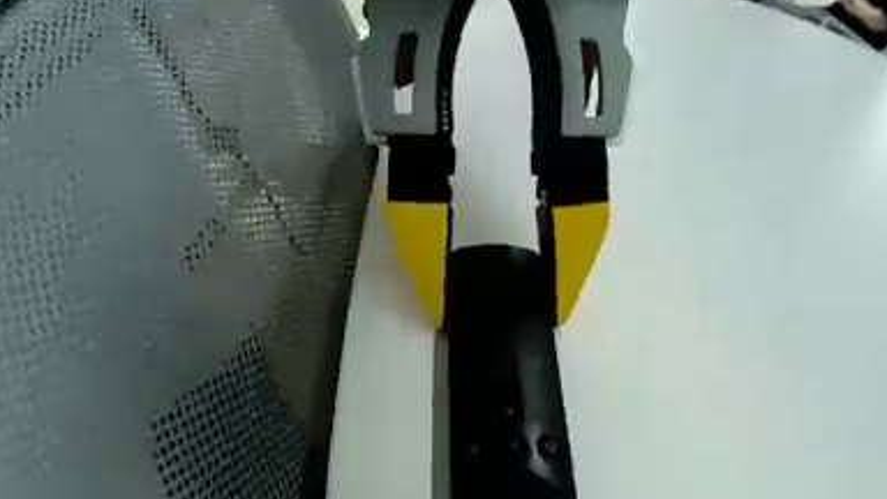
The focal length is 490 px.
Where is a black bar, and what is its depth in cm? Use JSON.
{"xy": [511, 467], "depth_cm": 14.1}
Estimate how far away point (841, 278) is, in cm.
23.3
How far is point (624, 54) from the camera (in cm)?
14.7
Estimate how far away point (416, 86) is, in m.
0.148
